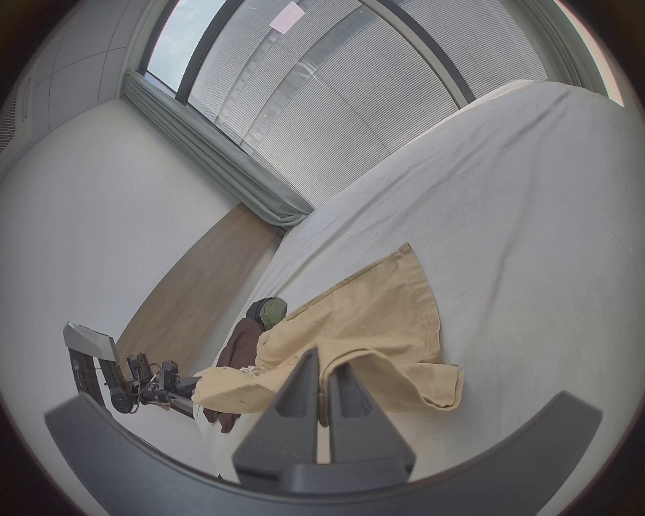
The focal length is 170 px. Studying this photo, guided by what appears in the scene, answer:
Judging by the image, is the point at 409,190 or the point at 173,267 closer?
the point at 409,190

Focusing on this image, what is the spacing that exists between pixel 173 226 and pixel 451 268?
1.386 meters

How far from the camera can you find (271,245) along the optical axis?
4.465ft

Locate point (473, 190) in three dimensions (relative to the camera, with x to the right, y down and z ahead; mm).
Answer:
(310, -138, 271)

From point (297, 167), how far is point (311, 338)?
4.022 ft

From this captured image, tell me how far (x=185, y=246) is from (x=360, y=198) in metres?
1.084

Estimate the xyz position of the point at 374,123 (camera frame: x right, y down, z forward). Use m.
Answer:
(0.330, -0.846, 0.903)

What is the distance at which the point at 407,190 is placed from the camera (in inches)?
18.52

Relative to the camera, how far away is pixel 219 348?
2.708ft

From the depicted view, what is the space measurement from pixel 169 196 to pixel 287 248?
0.964 meters

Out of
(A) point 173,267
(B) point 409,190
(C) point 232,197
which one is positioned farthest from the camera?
(C) point 232,197

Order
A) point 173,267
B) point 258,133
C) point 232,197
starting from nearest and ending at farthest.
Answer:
point 173,267, point 258,133, point 232,197

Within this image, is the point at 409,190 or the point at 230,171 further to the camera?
the point at 230,171

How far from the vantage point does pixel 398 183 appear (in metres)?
0.554

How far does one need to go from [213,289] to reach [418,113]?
1642 mm

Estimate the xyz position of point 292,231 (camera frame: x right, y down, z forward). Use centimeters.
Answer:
(-22.7, -20.6, 133.9)

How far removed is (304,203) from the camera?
1349 mm

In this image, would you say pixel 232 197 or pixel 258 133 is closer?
pixel 258 133

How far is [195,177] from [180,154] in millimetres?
323

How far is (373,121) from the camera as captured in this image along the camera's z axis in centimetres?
89.6

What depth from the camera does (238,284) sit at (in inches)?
41.58

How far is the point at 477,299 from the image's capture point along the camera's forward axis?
0.562 ft

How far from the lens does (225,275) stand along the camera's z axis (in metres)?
1.020
